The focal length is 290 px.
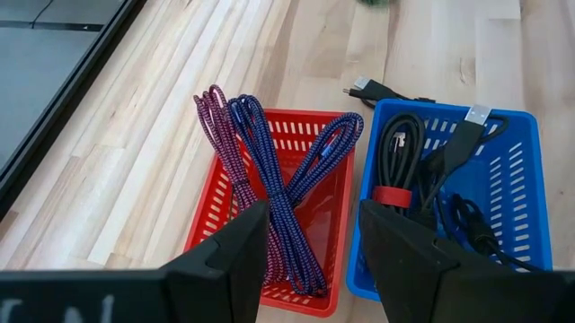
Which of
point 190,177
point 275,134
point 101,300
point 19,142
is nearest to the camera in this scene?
point 101,300

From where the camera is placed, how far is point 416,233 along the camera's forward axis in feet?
0.250

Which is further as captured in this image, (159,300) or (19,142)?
(19,142)

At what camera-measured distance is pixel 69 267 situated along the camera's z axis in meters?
0.285

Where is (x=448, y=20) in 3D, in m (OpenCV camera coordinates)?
(0.188, -0.171, 0.341)

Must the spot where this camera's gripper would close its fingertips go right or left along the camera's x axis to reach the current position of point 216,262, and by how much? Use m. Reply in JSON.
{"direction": "left", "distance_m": 0.025}

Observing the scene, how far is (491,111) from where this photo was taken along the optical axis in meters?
0.214

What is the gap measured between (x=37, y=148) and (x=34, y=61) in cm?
227.4

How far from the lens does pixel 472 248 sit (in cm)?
22.4

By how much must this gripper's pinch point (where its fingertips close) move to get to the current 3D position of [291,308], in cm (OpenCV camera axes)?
(-0.9, 7.3, 7.6)

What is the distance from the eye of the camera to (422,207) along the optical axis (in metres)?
0.205

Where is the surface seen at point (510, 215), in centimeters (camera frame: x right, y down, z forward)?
(16.0, 3.7, 20.8)

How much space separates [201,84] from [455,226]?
1.037 feet

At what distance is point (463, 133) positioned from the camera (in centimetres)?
18.8

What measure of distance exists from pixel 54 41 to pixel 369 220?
2.731m

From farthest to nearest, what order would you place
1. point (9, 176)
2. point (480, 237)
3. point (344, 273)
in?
point (9, 176)
point (344, 273)
point (480, 237)

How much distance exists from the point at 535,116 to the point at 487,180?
0.295 feet

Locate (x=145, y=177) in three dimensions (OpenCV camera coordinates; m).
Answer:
(-0.157, 0.014, 0.317)

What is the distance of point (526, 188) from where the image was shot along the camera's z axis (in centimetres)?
19.8

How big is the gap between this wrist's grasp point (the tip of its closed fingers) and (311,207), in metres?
0.158

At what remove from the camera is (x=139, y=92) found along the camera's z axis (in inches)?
14.89

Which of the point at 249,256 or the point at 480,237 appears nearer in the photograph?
the point at 249,256

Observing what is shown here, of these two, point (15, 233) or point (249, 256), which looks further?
point (15, 233)

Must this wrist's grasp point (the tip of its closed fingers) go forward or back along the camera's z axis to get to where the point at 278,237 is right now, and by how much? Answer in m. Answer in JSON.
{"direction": "forward", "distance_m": 0.111}

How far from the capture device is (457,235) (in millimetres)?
231

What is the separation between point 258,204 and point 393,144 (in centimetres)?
15.7

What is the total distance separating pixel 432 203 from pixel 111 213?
1.001 feet
